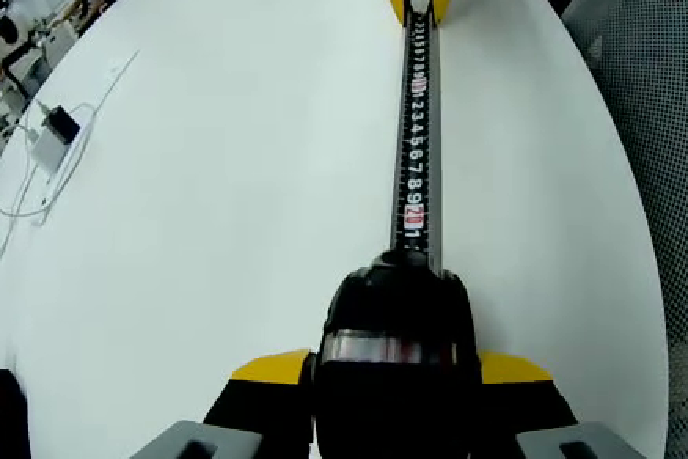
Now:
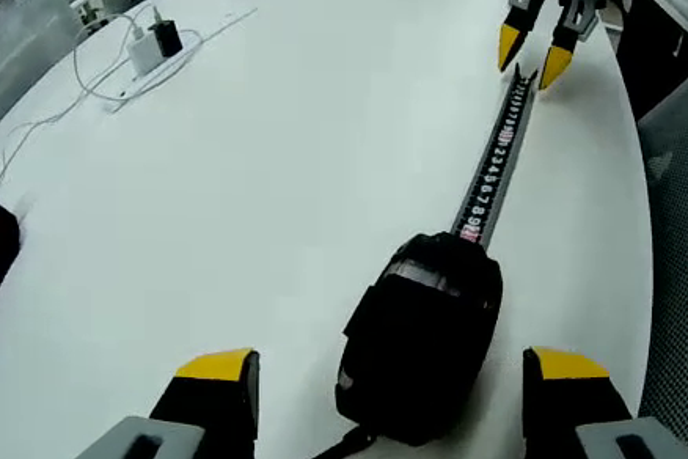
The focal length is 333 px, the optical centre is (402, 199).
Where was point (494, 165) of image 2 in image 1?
[416, 124]
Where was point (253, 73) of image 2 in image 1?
[148, 122]
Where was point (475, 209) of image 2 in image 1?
[411, 184]
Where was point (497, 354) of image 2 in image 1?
[489, 335]
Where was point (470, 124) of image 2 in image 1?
[378, 86]
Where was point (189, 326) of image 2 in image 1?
[184, 415]
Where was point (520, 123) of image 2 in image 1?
[431, 65]
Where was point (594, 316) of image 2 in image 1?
[583, 251]
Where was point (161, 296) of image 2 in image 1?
[149, 395]
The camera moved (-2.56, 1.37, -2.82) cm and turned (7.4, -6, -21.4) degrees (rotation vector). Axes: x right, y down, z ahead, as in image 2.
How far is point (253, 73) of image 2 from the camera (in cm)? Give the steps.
Same point in image 1: (148, 122)
Lens distortion: too large to triangulate
Estimated depth ≈ 32.7 cm
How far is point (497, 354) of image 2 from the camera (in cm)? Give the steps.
Same point in image 1: (489, 335)
Lens distortion: too large to triangulate
Estimated depth ≈ 16.5 cm
